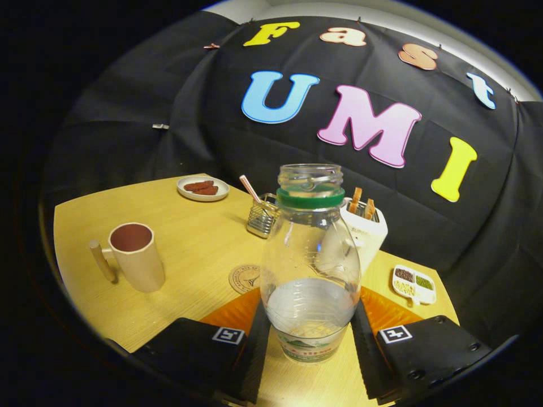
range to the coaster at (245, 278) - 33.3 centimeters.
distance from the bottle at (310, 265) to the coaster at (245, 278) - 29.0 centimeters.
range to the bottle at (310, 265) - 8.4 centimeters.
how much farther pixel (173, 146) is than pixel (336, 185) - 87.2 centimeters.
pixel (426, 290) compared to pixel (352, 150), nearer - Pixel (426, 290).
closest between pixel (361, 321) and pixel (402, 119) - Pixel (361, 321).
